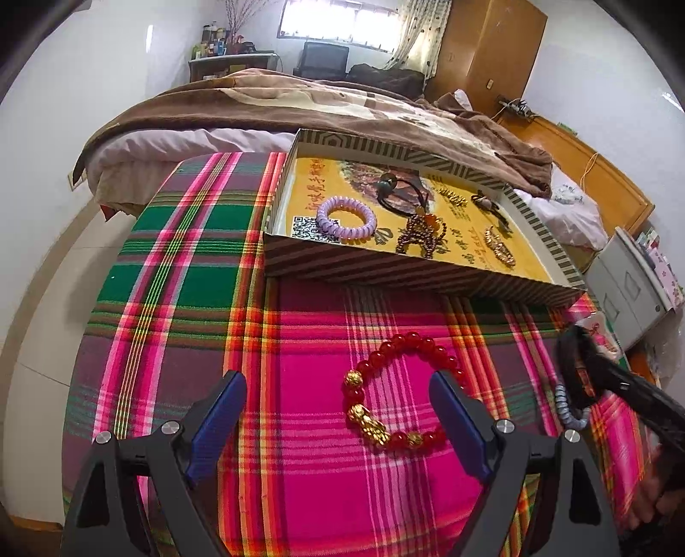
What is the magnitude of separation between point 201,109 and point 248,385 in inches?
27.21

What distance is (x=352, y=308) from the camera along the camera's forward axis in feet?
0.542

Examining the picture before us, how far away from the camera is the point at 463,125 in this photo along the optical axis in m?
1.232

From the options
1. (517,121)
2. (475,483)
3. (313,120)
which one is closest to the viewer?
(475,483)

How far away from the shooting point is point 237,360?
129mm

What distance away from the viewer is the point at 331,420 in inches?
4.73

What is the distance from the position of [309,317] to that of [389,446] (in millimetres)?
85

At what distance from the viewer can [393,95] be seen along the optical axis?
1.420 m

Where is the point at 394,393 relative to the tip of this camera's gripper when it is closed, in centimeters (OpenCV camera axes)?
(3.0, 1.6, 0.5)

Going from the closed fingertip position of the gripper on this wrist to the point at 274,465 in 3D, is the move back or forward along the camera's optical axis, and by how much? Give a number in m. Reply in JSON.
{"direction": "back", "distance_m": 0.030}

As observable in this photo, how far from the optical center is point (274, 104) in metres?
0.607

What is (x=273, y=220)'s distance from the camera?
0.556ft

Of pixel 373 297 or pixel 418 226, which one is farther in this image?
pixel 418 226

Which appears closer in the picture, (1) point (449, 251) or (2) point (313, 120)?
(1) point (449, 251)

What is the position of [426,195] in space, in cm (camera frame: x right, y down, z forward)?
(10.0, -12.1, 27.7)

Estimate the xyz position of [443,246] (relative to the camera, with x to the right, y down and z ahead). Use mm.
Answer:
(94, -49, 223)

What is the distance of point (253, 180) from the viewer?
0.244 m

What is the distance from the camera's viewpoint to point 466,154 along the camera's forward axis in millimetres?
738

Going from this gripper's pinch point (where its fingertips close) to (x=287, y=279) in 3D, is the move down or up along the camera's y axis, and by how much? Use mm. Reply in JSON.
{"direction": "up", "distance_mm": 48}

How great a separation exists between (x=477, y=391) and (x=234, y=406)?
0.139m

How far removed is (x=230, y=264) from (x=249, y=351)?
2.68 inches

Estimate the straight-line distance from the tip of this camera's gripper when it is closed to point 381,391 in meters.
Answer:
0.027

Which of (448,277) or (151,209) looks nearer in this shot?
(448,277)

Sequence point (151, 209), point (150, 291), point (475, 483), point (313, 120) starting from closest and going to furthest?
point (475, 483)
point (150, 291)
point (151, 209)
point (313, 120)

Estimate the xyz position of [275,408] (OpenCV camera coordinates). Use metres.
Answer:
(-0.031, 0.053, 0.118)

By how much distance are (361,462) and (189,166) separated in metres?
0.335

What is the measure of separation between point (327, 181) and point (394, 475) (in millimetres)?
265
